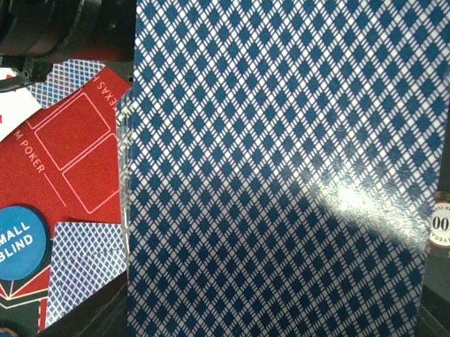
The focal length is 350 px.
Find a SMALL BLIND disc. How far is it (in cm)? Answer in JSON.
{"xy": [11, 242], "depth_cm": 22.8}
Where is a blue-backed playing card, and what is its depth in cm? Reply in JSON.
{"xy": [283, 147], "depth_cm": 6.5}
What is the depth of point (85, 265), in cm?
22.3
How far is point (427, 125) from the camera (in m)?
0.061
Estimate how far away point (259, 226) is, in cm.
6.8
